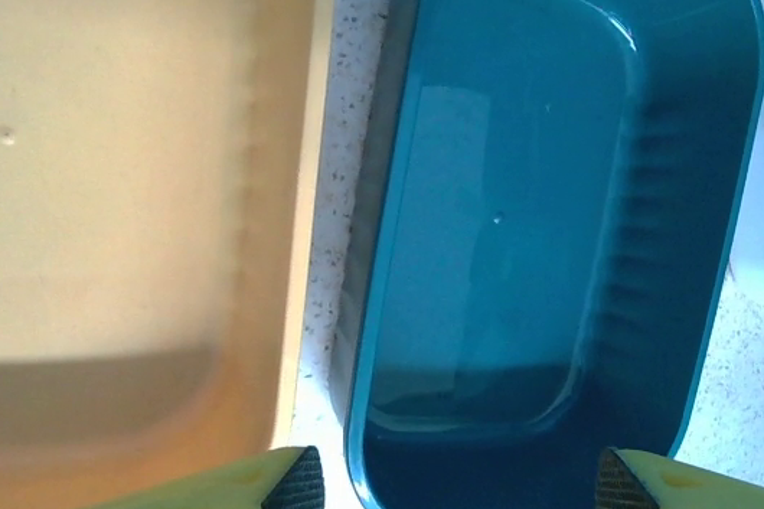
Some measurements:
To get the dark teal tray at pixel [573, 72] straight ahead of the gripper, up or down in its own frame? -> up
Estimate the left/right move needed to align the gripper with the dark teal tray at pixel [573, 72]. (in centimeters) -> 5.2 to the right
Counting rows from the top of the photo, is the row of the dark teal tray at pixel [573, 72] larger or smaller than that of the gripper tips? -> smaller
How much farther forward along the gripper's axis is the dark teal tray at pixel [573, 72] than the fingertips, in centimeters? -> 21.5
